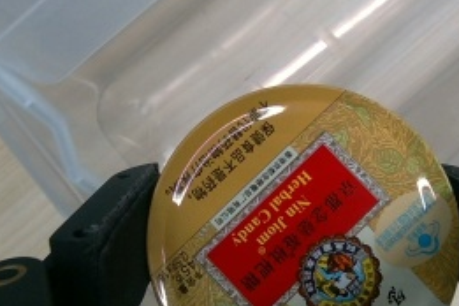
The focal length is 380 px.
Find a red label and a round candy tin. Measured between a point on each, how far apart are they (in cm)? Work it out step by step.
Red label: at (317, 204), depth: about 7.9 cm
Round candy tin: at (303, 241), depth: about 7.8 cm
Offset across the image: about 0.8 cm
Depth offset = 7.9 - 7.8 = 0.1 cm
Distance = sqrt(offset across the image^2 + depth offset^2) = sqrt(0.8^2 + 0.1^2) = 0.8 cm
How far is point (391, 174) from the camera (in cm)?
8.0
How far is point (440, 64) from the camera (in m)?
0.229
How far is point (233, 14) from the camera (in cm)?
24.2
